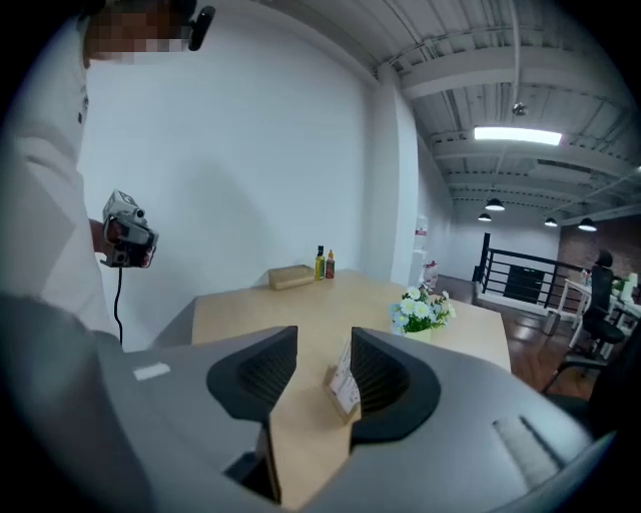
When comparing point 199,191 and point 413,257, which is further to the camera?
point 413,257

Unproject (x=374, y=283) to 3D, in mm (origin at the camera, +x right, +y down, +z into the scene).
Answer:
(326, 176, 901)

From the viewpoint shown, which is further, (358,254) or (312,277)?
(358,254)

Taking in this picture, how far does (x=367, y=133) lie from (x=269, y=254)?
136.9 cm

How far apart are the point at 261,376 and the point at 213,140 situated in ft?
2.913

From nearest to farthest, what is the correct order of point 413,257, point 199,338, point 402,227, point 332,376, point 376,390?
point 376,390 < point 332,376 < point 199,338 < point 402,227 < point 413,257

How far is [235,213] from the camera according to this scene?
0.657m

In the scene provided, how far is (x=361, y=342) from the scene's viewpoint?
0.095 meters

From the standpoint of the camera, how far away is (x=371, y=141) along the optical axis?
1194 mm

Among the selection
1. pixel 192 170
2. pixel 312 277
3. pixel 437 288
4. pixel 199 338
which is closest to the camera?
pixel 199 338

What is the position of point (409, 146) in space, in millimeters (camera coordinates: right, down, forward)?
(869, -1072, 1189)

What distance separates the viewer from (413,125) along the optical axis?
1.240 m

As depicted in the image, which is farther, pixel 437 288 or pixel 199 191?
pixel 437 288

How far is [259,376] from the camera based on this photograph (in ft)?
0.215

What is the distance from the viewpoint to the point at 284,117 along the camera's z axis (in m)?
0.697

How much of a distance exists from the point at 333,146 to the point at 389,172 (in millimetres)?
553

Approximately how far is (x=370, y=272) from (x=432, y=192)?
2907mm

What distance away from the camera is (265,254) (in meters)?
0.787

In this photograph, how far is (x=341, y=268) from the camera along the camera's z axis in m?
1.175

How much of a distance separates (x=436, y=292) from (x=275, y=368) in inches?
147.14

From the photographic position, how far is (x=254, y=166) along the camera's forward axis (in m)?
0.669

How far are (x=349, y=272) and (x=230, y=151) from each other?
1045 millimetres

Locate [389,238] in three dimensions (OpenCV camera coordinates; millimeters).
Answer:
(584, -136, 1239)
